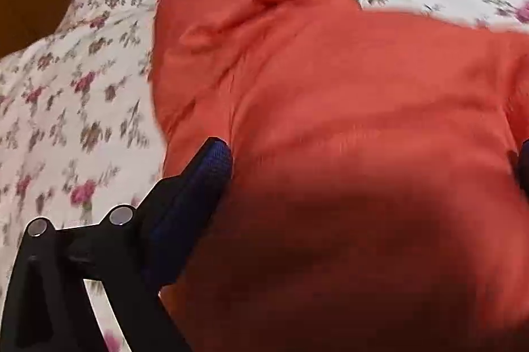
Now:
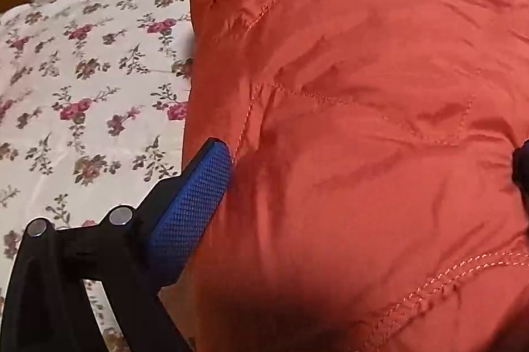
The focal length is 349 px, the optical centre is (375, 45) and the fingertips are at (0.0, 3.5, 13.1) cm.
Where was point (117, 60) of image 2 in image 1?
[117, 124]
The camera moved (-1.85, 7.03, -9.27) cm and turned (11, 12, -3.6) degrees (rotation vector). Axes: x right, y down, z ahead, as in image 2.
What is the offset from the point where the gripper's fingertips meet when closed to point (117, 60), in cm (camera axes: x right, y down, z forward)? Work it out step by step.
Match in image 1: (117, 124)
Lens distortion: too large to triangulate
Depth by eye ≈ 24.6 cm
Right of the camera ≈ -22.9 cm
Down from the camera ≈ 1.3 cm
Offset = (right, down, depth) − fingertips = (-22.9, 1.3, 24.6) − (0.0, 3.5, 13.1) = (-22.9, -2.2, 11.5) cm
Between the fingers? no
